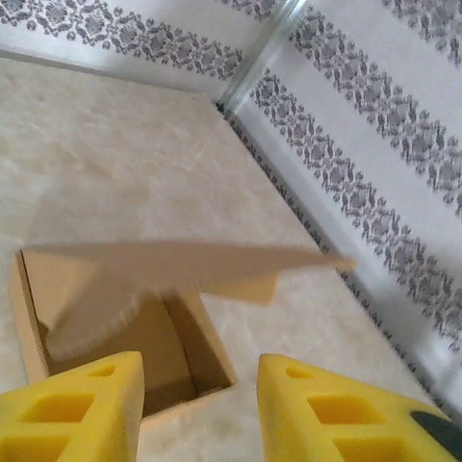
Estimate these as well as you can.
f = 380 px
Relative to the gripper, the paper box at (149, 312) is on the left.
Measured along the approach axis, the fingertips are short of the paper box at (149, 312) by 9 inches.
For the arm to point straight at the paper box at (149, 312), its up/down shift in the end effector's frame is 7 inches down.
